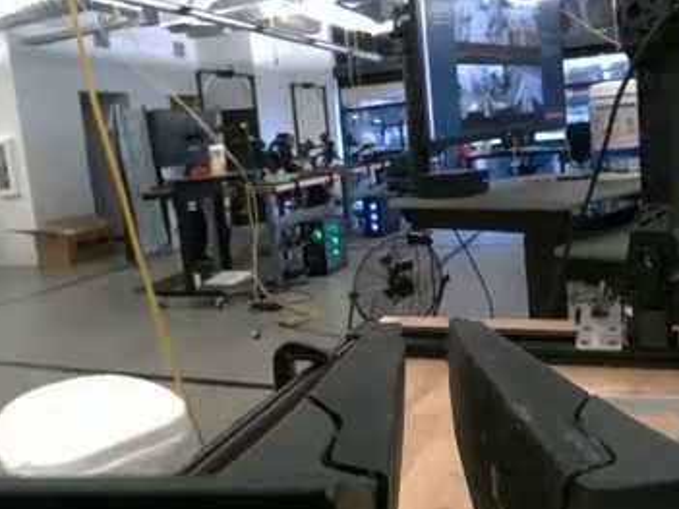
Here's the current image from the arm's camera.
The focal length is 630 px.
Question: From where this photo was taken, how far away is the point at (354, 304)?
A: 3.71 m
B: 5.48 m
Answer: A: 3.71 m

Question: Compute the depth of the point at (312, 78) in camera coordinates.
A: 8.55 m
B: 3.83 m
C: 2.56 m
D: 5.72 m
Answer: D: 5.72 m

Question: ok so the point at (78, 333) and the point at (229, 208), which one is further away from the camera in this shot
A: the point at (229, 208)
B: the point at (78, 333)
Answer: A: the point at (229, 208)

